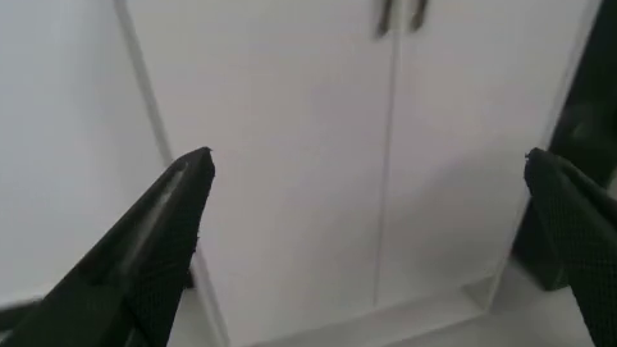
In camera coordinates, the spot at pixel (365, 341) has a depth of 618 mm.
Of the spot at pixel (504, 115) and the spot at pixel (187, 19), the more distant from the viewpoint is the spot at pixel (504, 115).
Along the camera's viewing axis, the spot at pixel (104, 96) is 506 mm out.
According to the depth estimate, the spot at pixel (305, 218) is 419 mm from the camera.
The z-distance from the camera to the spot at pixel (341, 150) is 383 mm.
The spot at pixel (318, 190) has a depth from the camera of 403 mm.
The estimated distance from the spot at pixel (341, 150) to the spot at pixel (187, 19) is 168 mm.
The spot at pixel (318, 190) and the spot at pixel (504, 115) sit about 209 mm from each other.
